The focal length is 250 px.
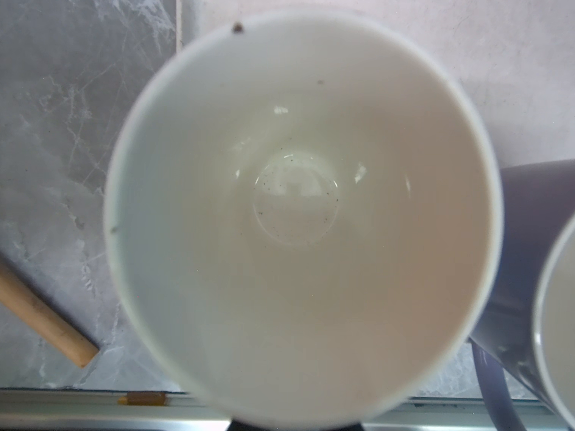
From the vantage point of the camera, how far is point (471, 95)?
146 mm

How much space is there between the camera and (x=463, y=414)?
7.08 inches

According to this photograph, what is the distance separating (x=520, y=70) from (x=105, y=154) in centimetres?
25.4

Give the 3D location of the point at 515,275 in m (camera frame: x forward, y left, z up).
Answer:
(0.078, -0.072, -0.018)

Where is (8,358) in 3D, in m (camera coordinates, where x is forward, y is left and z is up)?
(0.178, 0.186, -0.090)

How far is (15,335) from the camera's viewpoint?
0.18 meters

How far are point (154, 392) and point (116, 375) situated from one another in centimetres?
2.8

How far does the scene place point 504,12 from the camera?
14.0cm

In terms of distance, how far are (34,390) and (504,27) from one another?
371 millimetres

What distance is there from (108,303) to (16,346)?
0.07 m

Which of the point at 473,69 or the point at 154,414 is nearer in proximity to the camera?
the point at 473,69

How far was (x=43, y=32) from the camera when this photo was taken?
0.499 ft

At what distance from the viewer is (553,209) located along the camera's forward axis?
7.5cm

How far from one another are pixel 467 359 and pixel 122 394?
23.7cm

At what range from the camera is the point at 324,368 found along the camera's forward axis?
75 millimetres

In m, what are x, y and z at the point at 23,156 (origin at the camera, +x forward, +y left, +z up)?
(0.161, 0.164, 0.035)

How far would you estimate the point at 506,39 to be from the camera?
0.14m

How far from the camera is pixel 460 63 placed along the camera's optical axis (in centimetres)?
14.4

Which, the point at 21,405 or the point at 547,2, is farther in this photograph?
the point at 21,405

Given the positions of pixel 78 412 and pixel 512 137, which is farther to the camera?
pixel 78 412

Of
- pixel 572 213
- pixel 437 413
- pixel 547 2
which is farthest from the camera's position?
pixel 437 413

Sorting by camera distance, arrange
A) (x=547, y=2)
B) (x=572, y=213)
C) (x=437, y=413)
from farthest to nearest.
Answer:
1. (x=437, y=413)
2. (x=547, y=2)
3. (x=572, y=213)

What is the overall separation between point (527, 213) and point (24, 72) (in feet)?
0.86
